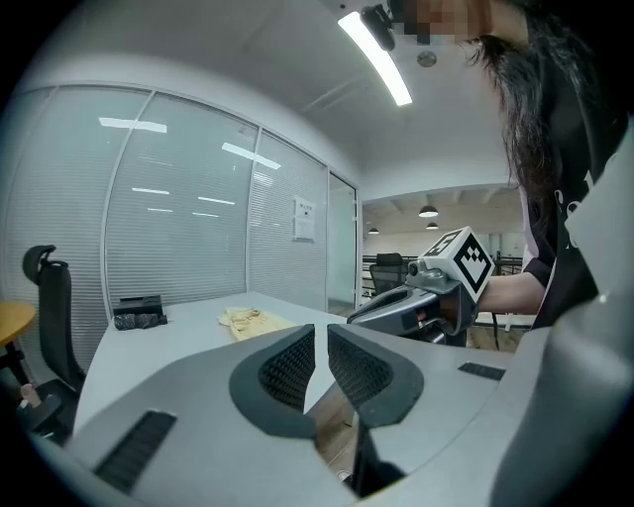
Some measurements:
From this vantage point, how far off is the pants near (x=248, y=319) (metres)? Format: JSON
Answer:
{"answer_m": 0.596}
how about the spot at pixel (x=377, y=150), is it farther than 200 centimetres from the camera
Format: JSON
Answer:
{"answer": true}
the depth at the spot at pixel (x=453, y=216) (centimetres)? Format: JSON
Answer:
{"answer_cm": 337.4}
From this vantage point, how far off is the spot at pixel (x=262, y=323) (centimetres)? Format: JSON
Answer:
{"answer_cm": 60.8}
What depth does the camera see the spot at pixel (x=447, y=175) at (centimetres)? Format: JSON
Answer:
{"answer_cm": 174.2}
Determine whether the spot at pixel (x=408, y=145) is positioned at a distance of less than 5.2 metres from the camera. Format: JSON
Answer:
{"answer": true}
